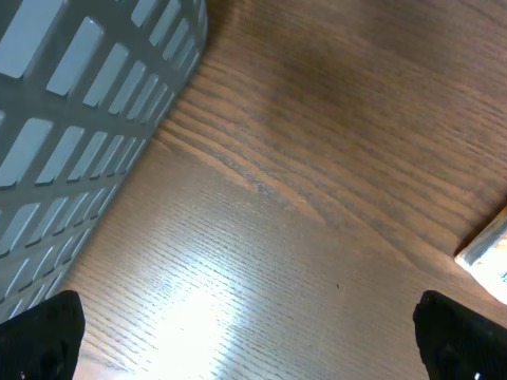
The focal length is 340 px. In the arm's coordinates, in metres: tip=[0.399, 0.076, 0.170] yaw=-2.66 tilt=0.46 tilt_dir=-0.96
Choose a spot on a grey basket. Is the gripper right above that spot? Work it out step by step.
Grey basket: at (47, 78)
Spot straight below the gripper: (257, 232)
Error right in the picture ≈ -0.061 m
Error up in the picture ≈ 0.067 m
Picture right, in the arm's axes = (cos(yaw), sin(yaw)) = (cos(-2.66), sin(-2.66)) = (-0.886, -0.463)
Picture up, in the arm's axes = (-sin(yaw), cos(yaw)) = (0.463, -0.886)
Move = error right · picture right + error up · picture up = -0.061 · (-0.886, -0.463) + 0.067 · (0.463, -0.886) = (0.085, -0.031) m
Goal = tip + move = (0.399, 0.076) + (0.085, -0.031) = (0.484, 0.045) m
Length of the move = √(0.085² + (-0.031)²) = 0.090 m
Lined up (within 0.02 m)? 0.090 ≥ 0.02, so no
